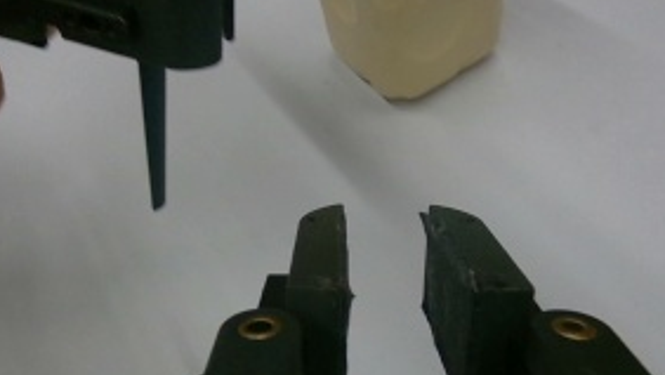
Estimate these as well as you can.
* **depth reading for the point at (505, 149):** 10 inches
* **z offset the point at (446, 45) from the point at (659, 364):** 3 inches
* **the point at (3, 126) camera range:** 14 inches
* **lens-to-point at (159, 340) distance:** 9 inches
